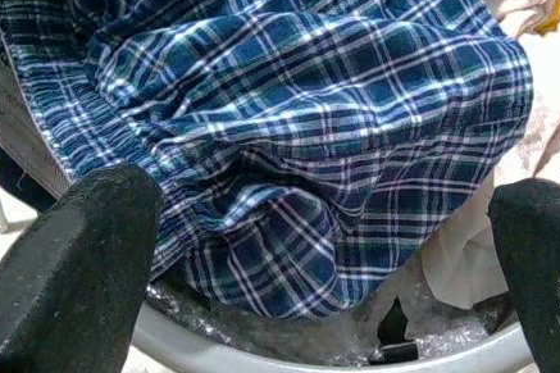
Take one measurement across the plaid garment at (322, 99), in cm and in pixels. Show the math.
Actual span ~ 20.7 cm
Endpoints: (26, 99), (529, 99)
Span in pixels = 529 - 26 = 503 px
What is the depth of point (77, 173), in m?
0.191
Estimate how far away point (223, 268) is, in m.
0.214
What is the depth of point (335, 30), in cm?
19.3
